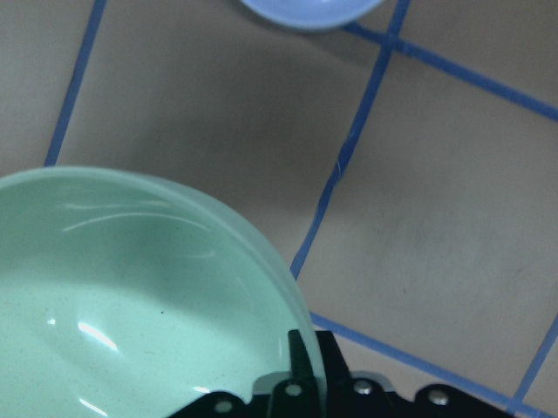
What's the camera's distance to point 101,387?
A) 2 cm
B) 4 cm
C) 19 cm
D) 9 cm
C
the camera and point 512,392 more than 18 cm apart?
A) Yes
B) No
A
What is the depth value of point 400,259?
A) 219 cm
B) 65 cm
C) 119 cm
D) 35 cm
D
